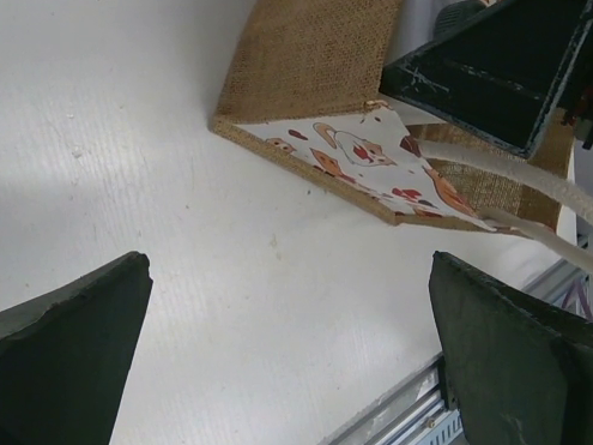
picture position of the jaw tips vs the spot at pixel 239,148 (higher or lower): Lower
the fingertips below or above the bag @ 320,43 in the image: Below
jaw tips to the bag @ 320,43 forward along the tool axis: 16.2 cm
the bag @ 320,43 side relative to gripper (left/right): Right
